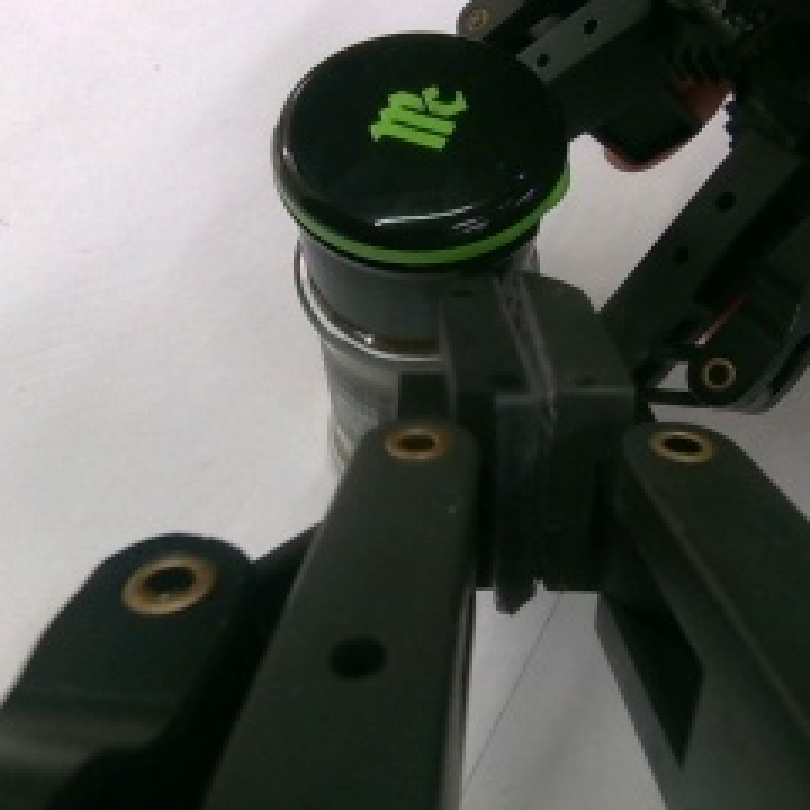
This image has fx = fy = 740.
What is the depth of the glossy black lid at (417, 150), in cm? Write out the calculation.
Real size ~ 3.9 cm
Endpoints: (275, 150), (565, 150)
Apparent size = 565 - 275 = 290 px
Distance = focal length * real size / apparent size = 740 * 3.9 / 290 = 10.0 cm
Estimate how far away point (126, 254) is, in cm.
21.7
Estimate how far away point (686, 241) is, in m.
0.114
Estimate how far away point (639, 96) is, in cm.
14.0
